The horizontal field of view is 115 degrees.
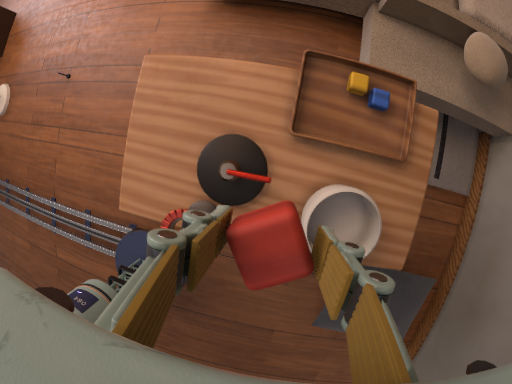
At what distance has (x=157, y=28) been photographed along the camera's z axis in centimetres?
146.3

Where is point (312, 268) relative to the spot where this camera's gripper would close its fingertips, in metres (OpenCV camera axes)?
(0.029, 0.016, -0.018)

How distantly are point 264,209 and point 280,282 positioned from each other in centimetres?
5.7

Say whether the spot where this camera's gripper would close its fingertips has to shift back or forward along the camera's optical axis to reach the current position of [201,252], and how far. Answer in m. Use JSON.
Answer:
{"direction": "back", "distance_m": 0.060}

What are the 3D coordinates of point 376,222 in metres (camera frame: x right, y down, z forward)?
(0.336, 0.085, 0.656)

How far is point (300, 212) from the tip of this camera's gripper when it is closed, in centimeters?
55.8

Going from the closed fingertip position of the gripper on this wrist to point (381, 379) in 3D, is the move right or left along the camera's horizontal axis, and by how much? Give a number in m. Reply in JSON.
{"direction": "right", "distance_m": 0.028}

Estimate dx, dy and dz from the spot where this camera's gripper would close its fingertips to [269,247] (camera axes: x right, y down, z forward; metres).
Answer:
(-0.003, -0.001, -0.021)

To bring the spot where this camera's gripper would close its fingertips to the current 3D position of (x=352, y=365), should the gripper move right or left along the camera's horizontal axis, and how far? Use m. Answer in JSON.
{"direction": "right", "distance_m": 0.030}

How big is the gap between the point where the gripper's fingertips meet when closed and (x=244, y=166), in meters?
0.540

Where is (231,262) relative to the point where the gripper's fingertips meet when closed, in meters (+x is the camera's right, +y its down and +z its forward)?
(-0.174, 0.424, 1.441)

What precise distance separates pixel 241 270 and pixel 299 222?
55 millimetres

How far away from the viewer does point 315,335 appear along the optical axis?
1663 mm

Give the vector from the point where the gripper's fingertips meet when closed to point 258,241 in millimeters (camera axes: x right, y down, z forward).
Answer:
(-10, -6, -21)

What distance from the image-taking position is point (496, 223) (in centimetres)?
109.1

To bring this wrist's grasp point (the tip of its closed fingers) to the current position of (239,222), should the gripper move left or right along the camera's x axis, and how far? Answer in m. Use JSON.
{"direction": "left", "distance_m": 0.024}

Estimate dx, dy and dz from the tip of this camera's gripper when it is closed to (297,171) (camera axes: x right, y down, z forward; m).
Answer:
(0.107, -0.098, 0.530)

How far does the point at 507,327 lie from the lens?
0.762 m

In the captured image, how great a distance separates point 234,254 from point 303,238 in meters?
0.050

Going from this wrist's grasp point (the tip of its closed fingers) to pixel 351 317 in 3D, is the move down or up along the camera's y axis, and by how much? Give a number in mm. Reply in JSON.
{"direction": "down", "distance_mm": 27}
